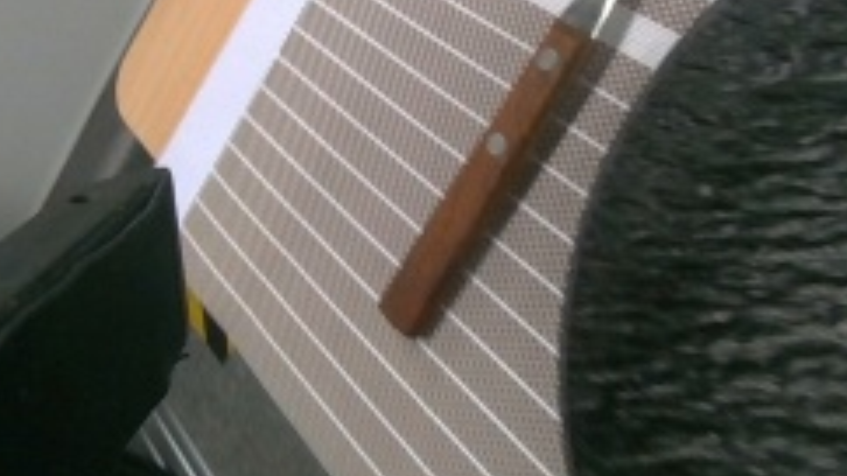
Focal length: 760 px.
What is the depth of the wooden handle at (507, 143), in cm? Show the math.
Actual size ≈ 9.8 cm
Endpoints: (397, 328), (577, 28)
Size in the image = √((577 − 397)² + (328 − 28)²) = 350 px
Distance from the camera = focal length × actual size / size in the image = 760 × 9.8 / 350 = 21.3 cm
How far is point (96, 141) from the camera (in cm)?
129.7
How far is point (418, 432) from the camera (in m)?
0.216
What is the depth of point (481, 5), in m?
0.237
